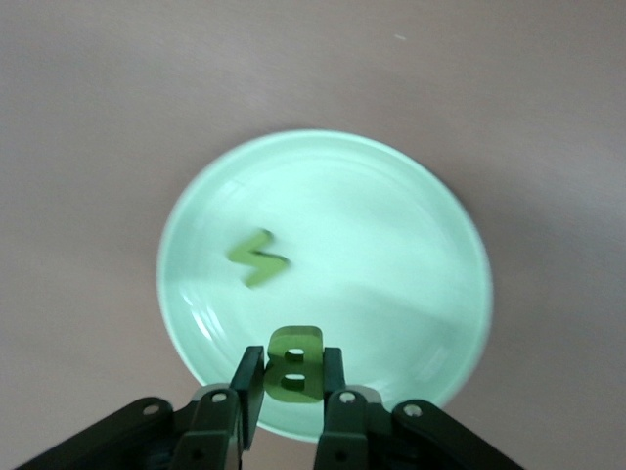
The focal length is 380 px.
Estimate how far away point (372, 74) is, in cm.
21.8
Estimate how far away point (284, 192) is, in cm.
23.6
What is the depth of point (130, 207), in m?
0.259
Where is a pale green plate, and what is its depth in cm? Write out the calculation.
Pixel: (387, 269)
Edge pixels: (161, 243), (490, 287)
Apparent size = √((490 − 161)² + (287 − 243)²) = 332 px
True size ≈ 19.4 cm
Depth = focal length × true size ÷ apparent size = 380 × 19.4 ÷ 332 = 22.2 cm
